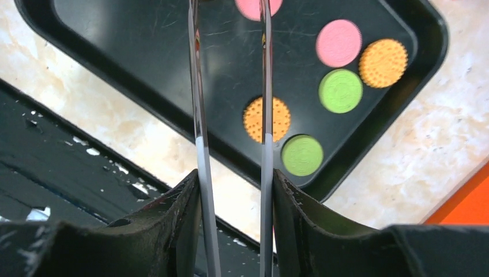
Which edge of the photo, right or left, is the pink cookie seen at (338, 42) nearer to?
Right.

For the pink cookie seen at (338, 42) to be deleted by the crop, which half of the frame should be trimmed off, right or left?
Right.

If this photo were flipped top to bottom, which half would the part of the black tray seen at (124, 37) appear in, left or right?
Left.

